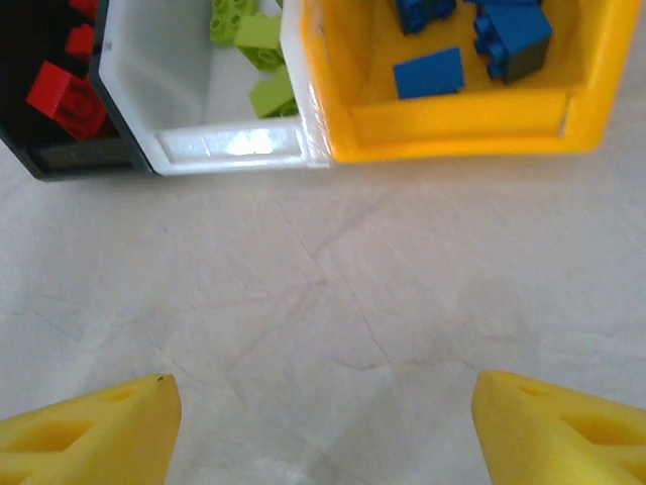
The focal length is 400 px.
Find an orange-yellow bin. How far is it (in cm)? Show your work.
Location: (555, 111)
Opposite edges: (314, 81), (618, 81)
Size in pixels = 618 − 314 = 304 px
Physical size ≈ 11.9 cm
Depth = focal length × physical size ÷ size in pixels = 400 × 11.9 ÷ 304 = 15.7 cm
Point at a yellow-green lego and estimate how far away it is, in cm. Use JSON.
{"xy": [227, 15], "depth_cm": 27.3}
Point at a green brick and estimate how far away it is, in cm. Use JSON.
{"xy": [256, 39], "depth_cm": 23.3}
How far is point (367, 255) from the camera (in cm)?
22.7
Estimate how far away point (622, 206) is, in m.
0.183
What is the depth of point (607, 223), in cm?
18.5
